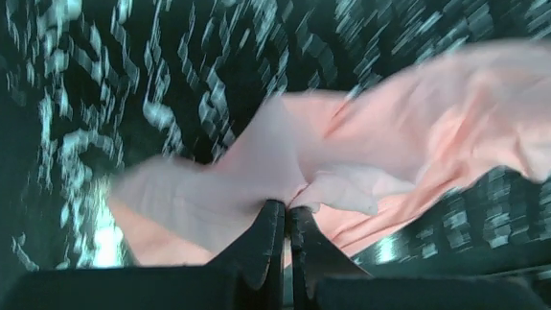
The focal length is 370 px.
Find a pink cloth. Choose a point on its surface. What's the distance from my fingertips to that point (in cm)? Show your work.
Where the fingertips would meet: pixel (289, 209), depth ≈ 14.9 cm
Pink cloth: pixel (355, 147), depth ≈ 38.0 cm
Forward = object depth - fingertip depth = 38.0 - 14.9 = 23.1 cm
Right of the fingertips ≈ 6.4 cm
Down from the fingertips ≈ -3.3 cm
Distance = sqrt(forward^2 + right^2 + down^2) = sqrt(23.1^2 + 6.4^2 + (-3.3)^2) = 24.2 cm
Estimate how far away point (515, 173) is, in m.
0.489
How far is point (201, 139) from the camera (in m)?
0.380
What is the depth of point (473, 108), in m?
0.390
